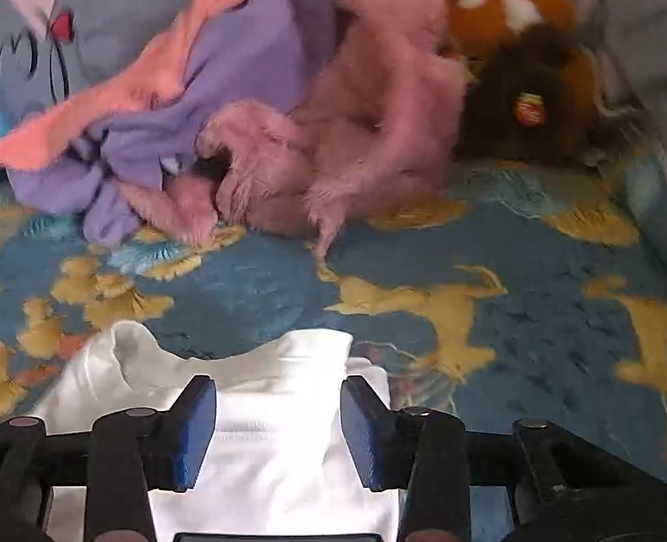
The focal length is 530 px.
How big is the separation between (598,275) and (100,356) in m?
0.291

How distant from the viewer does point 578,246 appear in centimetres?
34.0

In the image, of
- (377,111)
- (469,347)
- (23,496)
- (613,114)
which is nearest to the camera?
(23,496)

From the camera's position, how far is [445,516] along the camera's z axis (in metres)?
0.064

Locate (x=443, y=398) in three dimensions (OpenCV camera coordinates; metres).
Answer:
(0.053, 0.060, 0.243)

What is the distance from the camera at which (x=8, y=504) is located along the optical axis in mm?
57

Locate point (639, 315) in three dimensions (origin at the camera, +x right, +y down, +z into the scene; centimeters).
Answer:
(18.5, 2.7, 28.0)

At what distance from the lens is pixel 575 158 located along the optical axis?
1.532 feet

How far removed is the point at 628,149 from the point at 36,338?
0.489m

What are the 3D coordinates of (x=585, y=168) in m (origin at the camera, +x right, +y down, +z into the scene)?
(0.238, -0.094, 0.451)

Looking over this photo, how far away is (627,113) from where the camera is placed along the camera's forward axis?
0.422 metres

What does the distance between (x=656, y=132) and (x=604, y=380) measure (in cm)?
25.3

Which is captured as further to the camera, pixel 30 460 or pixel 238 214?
pixel 238 214

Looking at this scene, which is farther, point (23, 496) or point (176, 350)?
point (176, 350)

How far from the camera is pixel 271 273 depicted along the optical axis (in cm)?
32.8

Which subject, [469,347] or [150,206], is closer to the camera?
[469,347]

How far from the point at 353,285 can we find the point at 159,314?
11.6cm

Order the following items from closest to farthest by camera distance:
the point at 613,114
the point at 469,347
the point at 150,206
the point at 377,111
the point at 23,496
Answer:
the point at 23,496 → the point at 469,347 → the point at 377,111 → the point at 150,206 → the point at 613,114

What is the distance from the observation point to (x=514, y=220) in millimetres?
366

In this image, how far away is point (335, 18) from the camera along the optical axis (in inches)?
14.65

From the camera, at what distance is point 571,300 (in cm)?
29.3

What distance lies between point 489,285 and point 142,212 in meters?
0.256

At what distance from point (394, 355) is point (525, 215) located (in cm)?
17.3
